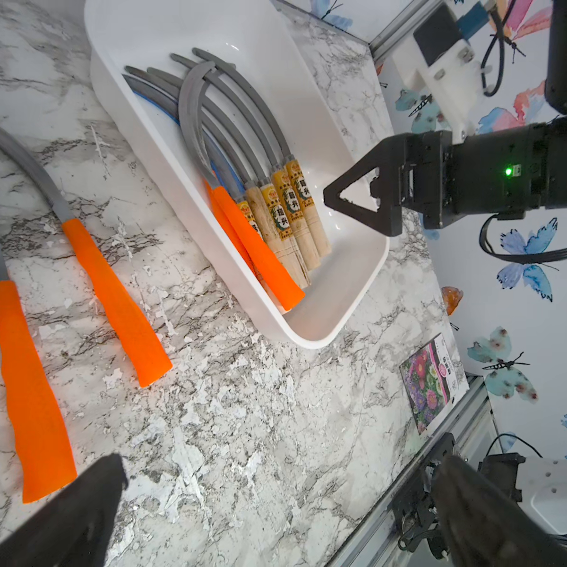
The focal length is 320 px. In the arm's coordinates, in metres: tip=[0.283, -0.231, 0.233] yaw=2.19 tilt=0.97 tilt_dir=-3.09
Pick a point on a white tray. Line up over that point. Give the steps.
White tray: pixel (336, 304)
Spot straight below the gripper: (107, 422)
Offset right in the picture ≈ 0.226 m
Offset up in the picture ≈ 0.117 m
Picture right, in the arm's axes = (cos(yaw), sin(yaw)) = (cos(2.19), sin(2.19)) = (-0.580, 0.814)
Picture up, in the arm's axes = (-sin(yaw), cos(yaw)) = (-0.814, -0.580)
Move = offset right × picture right + offset up × picture up = 0.226 × (-0.580, 0.814) + 0.117 × (-0.814, -0.580) = (-0.226, 0.116) m
Target = tip + move = (0.283, -0.231) + (-0.226, 0.116) = (0.057, -0.115) m
Distance to move = √((-0.226)² + 0.116²) = 0.254 m
Lined up to begin with (within 0.02 m)? 0.254 ≥ 0.02, so no
